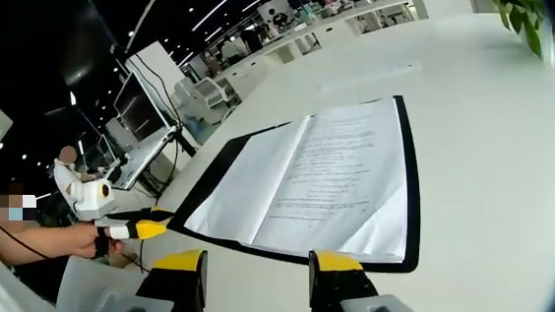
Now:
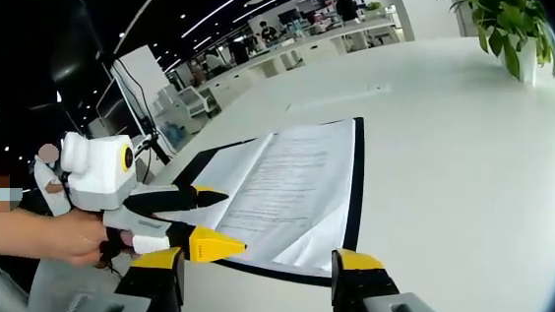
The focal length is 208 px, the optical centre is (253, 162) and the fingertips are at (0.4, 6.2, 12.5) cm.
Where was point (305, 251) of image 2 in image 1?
[372, 238]
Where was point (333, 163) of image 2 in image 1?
[382, 143]
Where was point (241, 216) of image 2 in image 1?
[292, 204]
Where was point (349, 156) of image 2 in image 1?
[397, 134]
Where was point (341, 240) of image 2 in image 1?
[406, 224]
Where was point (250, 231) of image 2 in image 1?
[306, 221]
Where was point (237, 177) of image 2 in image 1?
[279, 163]
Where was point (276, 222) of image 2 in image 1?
[334, 209]
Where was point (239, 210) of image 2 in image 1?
[289, 198]
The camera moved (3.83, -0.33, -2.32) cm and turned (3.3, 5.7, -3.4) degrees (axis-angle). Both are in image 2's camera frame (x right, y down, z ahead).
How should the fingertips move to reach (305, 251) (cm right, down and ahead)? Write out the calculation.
Match in image 1: (372, 238)
Lens distortion: too large to triangulate
Depth ≈ 19.1 cm
Right of the camera ≈ 5.2 cm
Down from the camera ≈ 9.0 cm
Offset = (right, down, depth) - fingertips = (5.2, 9.0, 19.1) - (0.4, 6.2, 12.5) = (4.8, 2.8, 6.6) cm
Between the fingers? no
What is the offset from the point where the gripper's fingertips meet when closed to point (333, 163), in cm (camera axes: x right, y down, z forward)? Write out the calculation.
Match in image 1: (382, 143)
Lens distortion: too large to triangulate
Depth ≈ 29.1 cm
Right of the camera ≈ 11.7 cm
Down from the camera ≈ 0.2 cm
Offset = (right, down, depth) - fingertips = (11.7, 0.2, 29.1) - (0.4, 6.2, 12.5) = (11.3, -6.0, 16.6) cm
Between the fingers? no
